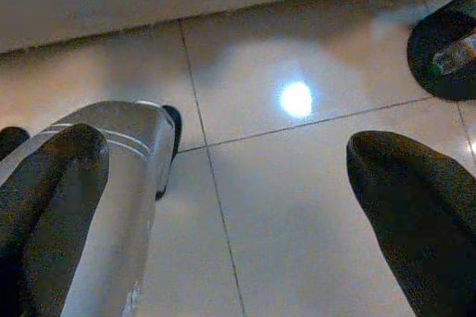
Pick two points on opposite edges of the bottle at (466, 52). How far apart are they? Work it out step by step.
Actual span ≈ 4.1 cm
Opposite edges: (458, 40), (471, 60)
Span in pixels = √((471 − 458)² + (60 − 40)²) = 24 px
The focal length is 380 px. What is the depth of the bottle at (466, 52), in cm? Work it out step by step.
Distance = focal length × actual span ÷ span in pixels = 380 × 4.1 ÷ 24 = 64.9 cm
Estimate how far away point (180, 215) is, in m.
0.69
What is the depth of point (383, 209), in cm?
8.7
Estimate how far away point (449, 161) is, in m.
0.08
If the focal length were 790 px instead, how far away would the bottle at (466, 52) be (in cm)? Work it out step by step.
Distance = focal length × actual span ÷ span in pixels = 790 × 4.1 ÷ 24 = 135.0 cm
